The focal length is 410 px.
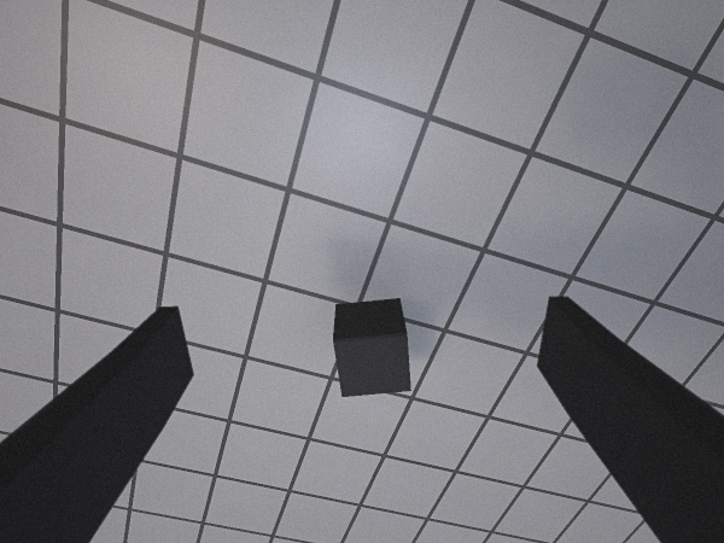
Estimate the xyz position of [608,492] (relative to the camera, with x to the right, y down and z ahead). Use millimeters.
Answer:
(154, 138, 260)

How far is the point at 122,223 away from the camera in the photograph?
0.588 feet

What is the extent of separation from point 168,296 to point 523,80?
179 millimetres

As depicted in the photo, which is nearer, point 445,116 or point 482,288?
point 445,116

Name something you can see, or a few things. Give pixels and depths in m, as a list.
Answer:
- cube [372, 348]: 0.172 m

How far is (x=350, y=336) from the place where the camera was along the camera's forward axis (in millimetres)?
172

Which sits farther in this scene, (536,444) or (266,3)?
(536,444)

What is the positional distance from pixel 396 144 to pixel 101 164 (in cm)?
12.1

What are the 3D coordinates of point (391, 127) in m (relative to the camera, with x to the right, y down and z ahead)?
(0.012, -0.058, 0.164)

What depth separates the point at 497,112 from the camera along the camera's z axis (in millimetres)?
162

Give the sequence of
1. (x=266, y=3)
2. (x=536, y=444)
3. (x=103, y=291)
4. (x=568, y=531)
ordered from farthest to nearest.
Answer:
(x=568, y=531), (x=536, y=444), (x=103, y=291), (x=266, y=3)

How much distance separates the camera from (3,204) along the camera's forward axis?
17.5cm

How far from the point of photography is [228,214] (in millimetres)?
178

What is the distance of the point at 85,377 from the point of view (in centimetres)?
8.4

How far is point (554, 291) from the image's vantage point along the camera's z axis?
0.647 feet

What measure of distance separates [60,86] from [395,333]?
0.161 metres

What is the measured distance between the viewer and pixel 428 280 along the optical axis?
0.635 feet

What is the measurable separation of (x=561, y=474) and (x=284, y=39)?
27.6 centimetres
